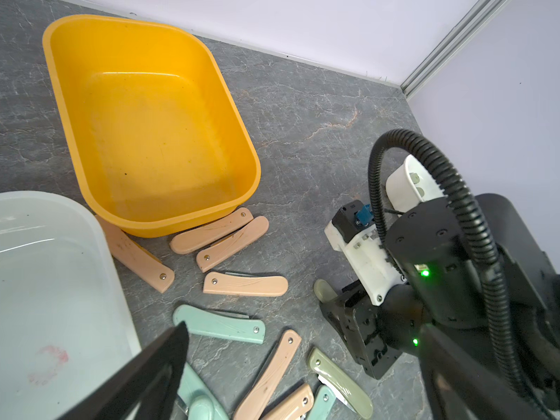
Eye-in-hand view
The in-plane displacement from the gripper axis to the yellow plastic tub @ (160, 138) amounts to 17.5 cm left and 2.5 cm up.
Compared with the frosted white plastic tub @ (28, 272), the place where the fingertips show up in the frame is lower.
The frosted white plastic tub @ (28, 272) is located 26.2 cm from the end effector's fingertips.
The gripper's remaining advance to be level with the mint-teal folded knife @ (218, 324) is 10.8 cm.
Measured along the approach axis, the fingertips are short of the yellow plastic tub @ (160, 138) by 24.8 cm.
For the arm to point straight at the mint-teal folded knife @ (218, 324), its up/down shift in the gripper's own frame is 12.8 cm down.
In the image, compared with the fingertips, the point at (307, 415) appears lower.
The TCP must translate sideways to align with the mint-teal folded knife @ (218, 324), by 8.1 cm left.
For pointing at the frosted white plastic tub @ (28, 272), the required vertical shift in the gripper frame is down.
